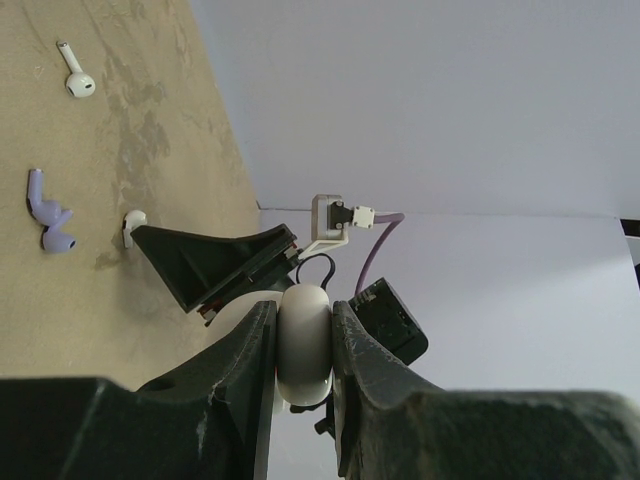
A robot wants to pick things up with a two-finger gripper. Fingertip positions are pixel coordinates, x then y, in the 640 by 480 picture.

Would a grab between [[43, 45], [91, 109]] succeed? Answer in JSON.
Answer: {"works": true}

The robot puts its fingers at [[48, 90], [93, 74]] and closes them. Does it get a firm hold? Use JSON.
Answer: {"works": true}

